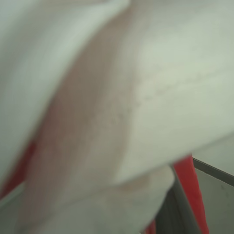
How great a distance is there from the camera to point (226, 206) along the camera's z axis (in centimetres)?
45.9

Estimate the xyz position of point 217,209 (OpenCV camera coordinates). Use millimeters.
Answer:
(338, 317, 462)

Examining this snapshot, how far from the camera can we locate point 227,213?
441 mm

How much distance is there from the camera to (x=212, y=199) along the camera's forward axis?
49.3 cm

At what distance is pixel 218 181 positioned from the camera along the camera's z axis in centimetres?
54.0

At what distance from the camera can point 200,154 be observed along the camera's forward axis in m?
0.576

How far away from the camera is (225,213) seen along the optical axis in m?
0.441

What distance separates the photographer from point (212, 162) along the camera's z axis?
547 mm

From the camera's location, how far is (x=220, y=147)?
492 millimetres

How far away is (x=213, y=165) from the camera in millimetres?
549
